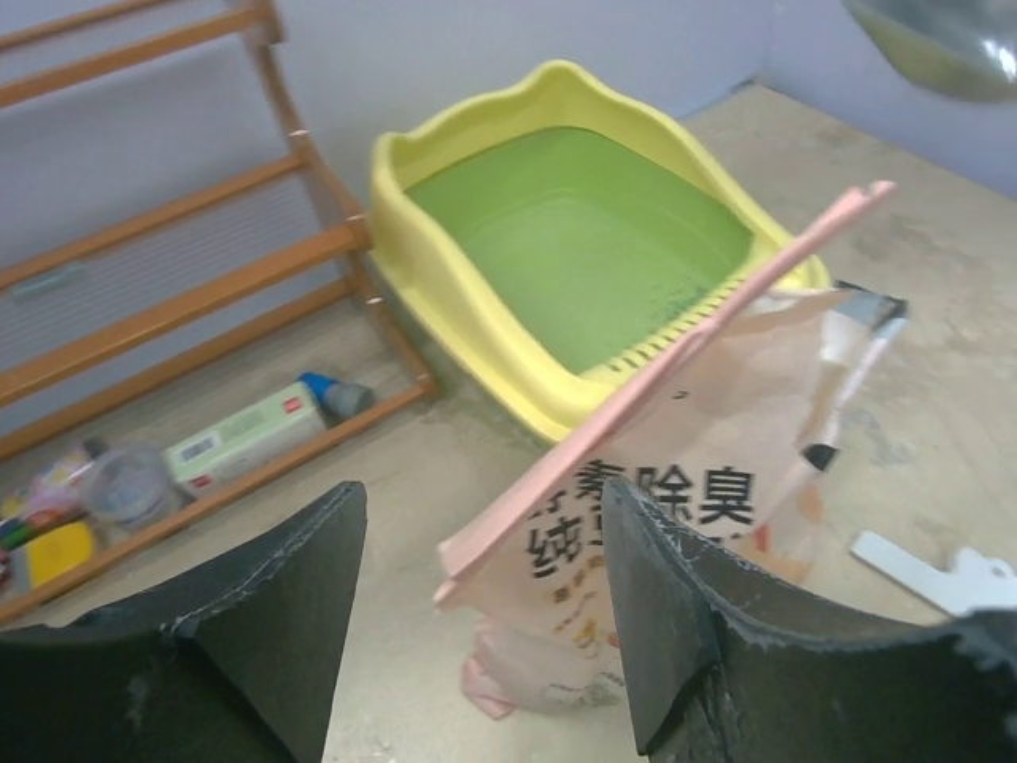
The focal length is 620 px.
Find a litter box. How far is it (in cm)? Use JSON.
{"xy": [556, 223], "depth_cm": 65.9}
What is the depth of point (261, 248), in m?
0.54
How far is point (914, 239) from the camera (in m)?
0.61
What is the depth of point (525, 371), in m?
0.42
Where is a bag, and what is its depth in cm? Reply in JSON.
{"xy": [725, 436], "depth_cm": 23.8}
